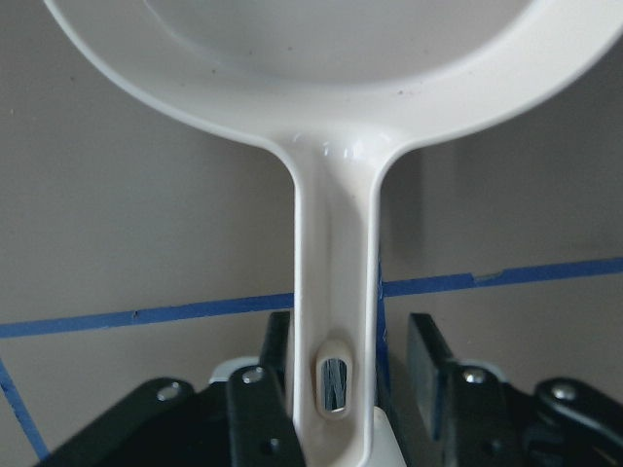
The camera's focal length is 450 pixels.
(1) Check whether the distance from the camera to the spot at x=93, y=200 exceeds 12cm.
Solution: Yes
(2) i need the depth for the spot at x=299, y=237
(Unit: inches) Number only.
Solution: 6.2
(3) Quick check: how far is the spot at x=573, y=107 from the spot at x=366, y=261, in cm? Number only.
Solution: 13.1
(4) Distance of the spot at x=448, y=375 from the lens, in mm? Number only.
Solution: 105
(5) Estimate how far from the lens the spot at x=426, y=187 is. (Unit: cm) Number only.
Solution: 22.3
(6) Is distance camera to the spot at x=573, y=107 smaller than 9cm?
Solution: No
